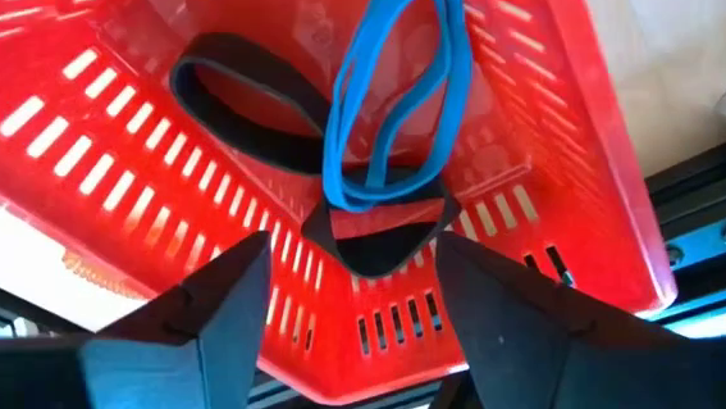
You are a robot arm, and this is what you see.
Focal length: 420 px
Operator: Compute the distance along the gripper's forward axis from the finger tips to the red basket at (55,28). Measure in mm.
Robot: ~14 mm.
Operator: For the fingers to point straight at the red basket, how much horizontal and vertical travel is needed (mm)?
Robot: Left by 77 mm, up by 54 mm.
